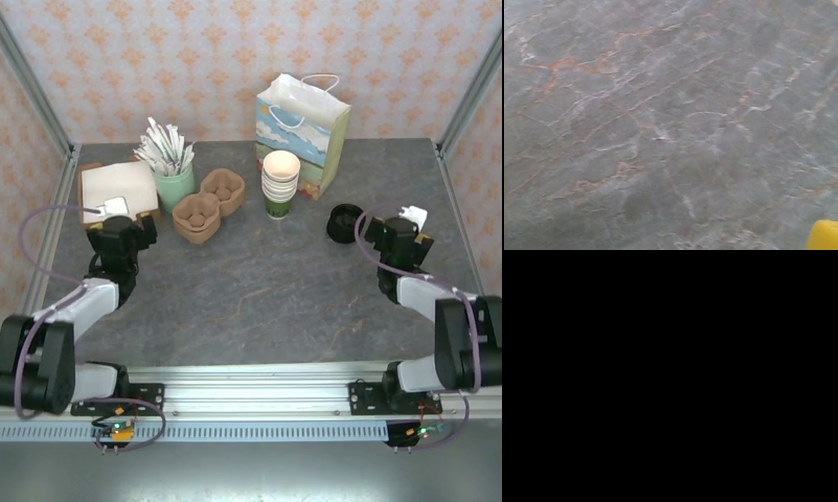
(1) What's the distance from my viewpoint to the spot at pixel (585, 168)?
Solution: around 18.7 centimetres
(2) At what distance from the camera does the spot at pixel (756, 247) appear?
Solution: around 17.5 centimetres
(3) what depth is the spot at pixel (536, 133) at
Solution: around 19.5 centimetres
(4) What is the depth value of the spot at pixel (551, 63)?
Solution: around 22.3 centimetres
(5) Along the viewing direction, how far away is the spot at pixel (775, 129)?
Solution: around 21.2 centimetres
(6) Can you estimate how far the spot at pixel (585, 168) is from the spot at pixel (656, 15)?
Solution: around 12.7 centimetres
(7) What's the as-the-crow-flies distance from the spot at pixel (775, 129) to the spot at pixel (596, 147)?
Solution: around 10.0 centimetres
